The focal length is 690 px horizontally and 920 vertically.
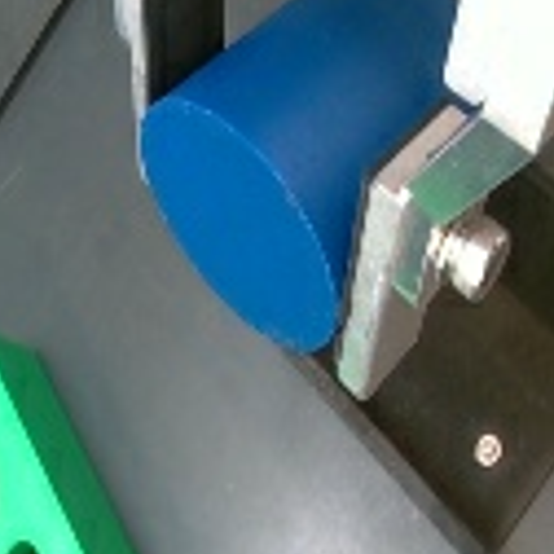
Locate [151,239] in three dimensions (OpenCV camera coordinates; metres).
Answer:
(-0.067, -0.015, 0.368)

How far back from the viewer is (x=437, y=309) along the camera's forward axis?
0.311m

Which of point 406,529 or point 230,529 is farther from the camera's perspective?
point 230,529

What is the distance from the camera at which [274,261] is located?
0.450ft

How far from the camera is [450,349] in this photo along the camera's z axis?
1.002 feet

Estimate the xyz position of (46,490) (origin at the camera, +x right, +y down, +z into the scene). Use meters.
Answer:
(-0.104, 0.072, 0.299)

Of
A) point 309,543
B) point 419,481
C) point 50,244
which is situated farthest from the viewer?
point 50,244

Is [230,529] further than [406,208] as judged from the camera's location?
Yes

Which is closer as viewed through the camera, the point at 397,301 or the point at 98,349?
the point at 397,301

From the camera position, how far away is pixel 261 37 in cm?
14.8

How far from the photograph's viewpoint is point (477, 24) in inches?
3.94

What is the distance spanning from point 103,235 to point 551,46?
324mm

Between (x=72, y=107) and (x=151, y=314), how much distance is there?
11.2cm

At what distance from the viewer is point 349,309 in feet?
0.419

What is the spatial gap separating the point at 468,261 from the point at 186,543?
251 mm

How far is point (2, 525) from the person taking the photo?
0.989 feet

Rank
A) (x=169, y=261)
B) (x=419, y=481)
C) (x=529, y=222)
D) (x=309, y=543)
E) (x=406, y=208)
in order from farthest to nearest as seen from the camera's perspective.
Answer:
(x=169, y=261) → (x=309, y=543) → (x=529, y=222) → (x=419, y=481) → (x=406, y=208)

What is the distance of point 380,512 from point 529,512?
0.062 metres

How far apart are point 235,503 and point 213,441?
0.026 metres

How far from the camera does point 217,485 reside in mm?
329

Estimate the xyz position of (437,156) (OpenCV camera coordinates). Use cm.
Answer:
(2.4, -1.4, 10.9)

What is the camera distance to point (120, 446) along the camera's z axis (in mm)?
348

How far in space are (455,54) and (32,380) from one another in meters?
0.294
